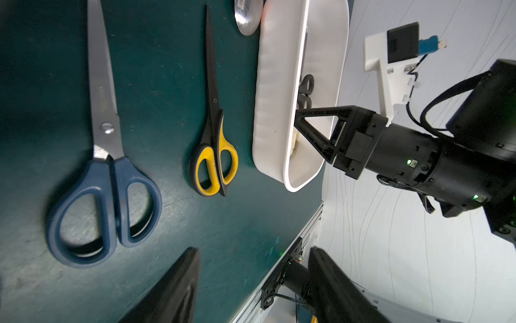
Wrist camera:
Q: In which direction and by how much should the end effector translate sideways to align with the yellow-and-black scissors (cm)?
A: left: 4.3
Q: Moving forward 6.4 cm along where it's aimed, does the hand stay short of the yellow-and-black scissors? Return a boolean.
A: true
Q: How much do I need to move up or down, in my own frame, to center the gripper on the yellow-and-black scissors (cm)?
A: up: 1.5
